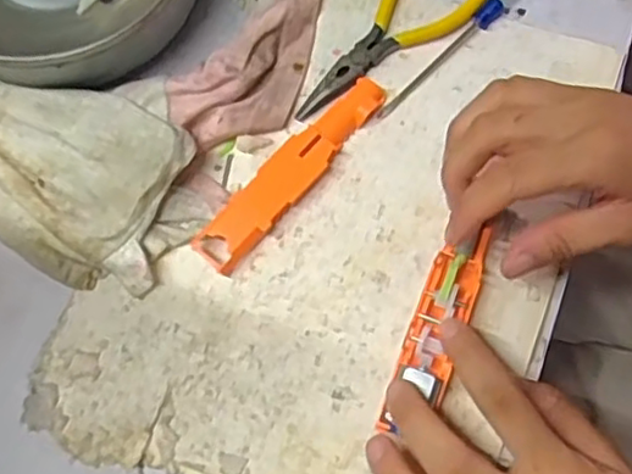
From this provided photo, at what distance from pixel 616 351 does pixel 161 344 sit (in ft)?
0.931

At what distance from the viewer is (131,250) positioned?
0.375 m

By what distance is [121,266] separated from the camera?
0.377 meters

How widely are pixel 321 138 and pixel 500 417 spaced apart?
0.155 meters

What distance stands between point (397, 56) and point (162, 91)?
0.121m

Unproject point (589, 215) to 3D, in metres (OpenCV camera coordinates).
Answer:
(0.114, -0.009, 0.305)

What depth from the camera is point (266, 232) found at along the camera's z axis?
0.373 m

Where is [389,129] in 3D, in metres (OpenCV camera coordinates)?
(0.038, -0.055, 0.383)

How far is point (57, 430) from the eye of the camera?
1.211 feet

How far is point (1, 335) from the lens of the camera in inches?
15.19

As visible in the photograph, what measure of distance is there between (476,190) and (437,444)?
0.098 metres

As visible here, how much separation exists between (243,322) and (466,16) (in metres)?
0.192

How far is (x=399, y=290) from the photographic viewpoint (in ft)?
1.183

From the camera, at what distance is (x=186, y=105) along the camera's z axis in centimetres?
38.2

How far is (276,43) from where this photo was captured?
0.396 m

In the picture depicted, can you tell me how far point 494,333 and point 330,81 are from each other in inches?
5.92

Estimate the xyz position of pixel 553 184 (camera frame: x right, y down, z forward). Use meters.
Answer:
(0.094, -0.021, 0.292)

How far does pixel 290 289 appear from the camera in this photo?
1.210 feet
